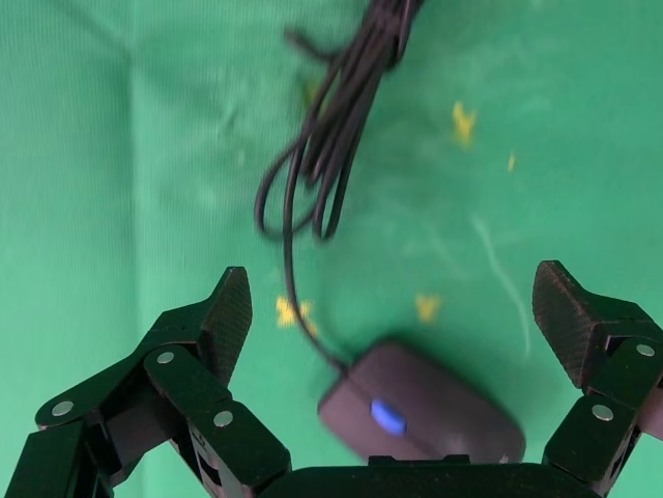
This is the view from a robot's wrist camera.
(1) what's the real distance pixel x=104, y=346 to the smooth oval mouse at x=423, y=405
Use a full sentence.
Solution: Measured in 3D, the distance from pixel x=104, y=346 to the smooth oval mouse at x=423, y=405 is 12.9 cm.
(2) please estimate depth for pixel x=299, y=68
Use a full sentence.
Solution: The camera sees pixel x=299, y=68 at a depth of 14.7 cm.
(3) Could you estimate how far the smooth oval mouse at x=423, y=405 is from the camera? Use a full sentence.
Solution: The distance between the lens and the smooth oval mouse at x=423, y=405 is 18.9 cm.
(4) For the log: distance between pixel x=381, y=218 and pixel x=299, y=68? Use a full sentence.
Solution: The estimated distance from pixel x=299, y=68 to pixel x=381, y=218 is 6.0 cm.
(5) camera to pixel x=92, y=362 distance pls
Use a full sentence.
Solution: From where the picture was taken, pixel x=92, y=362 is about 17.8 cm away.
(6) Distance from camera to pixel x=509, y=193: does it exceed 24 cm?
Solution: no
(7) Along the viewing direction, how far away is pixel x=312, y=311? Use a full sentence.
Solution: From where the picture was taken, pixel x=312, y=311 is about 18.4 cm away.
